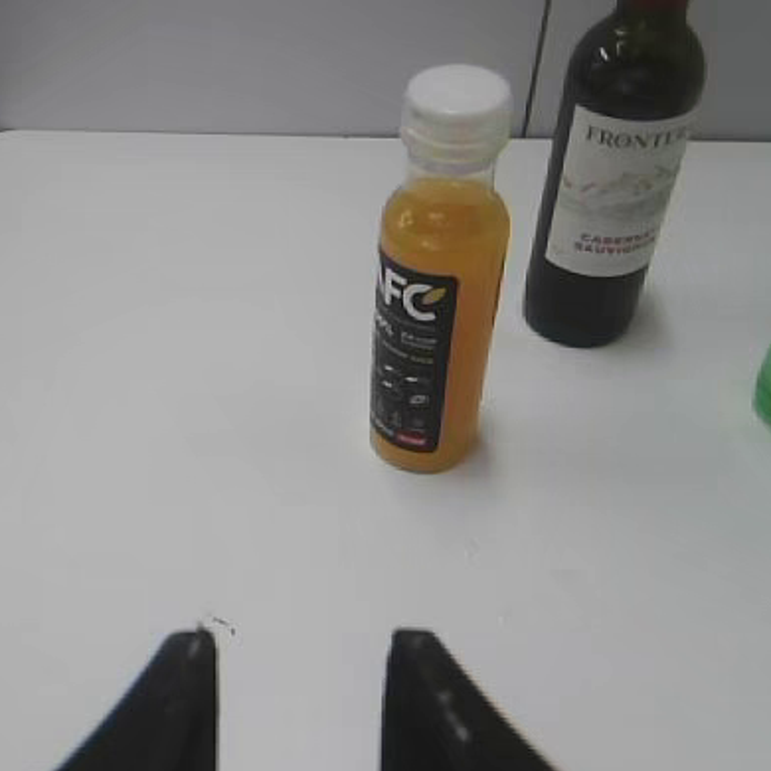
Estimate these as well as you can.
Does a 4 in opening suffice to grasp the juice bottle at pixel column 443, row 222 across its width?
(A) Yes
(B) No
A
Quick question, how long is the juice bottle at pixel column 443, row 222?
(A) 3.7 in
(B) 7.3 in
B
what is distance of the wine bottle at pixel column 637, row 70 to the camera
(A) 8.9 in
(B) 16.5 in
B
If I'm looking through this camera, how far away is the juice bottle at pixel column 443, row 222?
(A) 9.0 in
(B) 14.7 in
B
